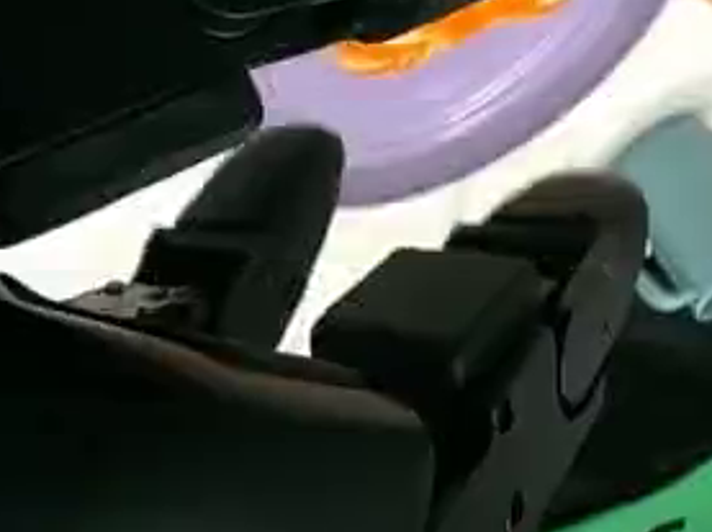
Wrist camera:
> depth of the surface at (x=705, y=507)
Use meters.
1.100
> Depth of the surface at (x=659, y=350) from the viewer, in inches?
38.7
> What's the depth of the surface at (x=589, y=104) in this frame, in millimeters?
492
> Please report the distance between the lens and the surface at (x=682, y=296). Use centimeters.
53.4
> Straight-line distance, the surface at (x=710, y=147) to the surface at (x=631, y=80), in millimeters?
84
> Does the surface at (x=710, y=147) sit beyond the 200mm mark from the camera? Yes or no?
yes
